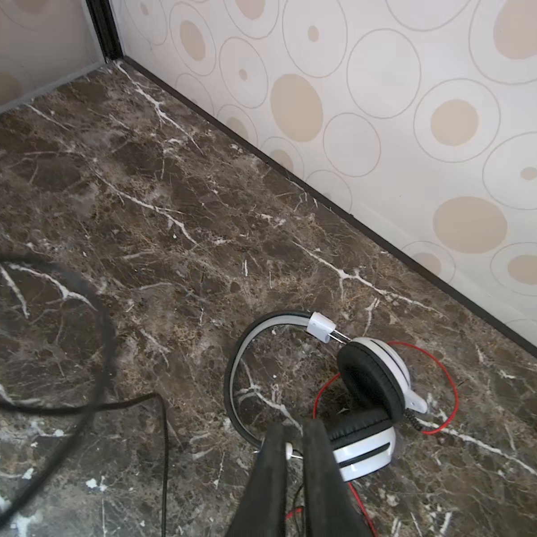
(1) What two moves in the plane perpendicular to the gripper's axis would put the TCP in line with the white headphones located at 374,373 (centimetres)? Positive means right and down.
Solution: (9, 17)
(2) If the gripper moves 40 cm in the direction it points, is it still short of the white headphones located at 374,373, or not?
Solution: no
